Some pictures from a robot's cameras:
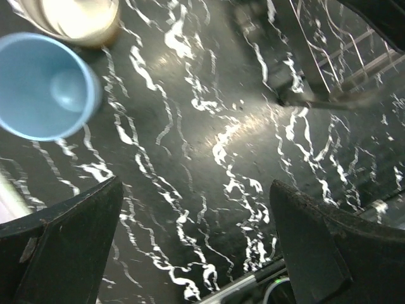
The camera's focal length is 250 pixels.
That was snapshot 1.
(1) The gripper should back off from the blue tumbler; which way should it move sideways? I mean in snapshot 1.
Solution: right
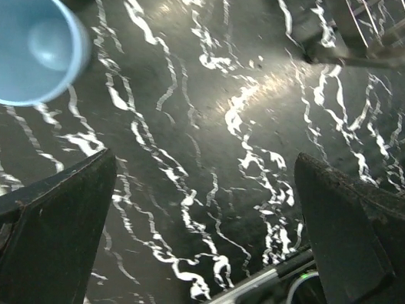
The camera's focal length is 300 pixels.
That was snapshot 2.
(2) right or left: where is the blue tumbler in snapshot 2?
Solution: left
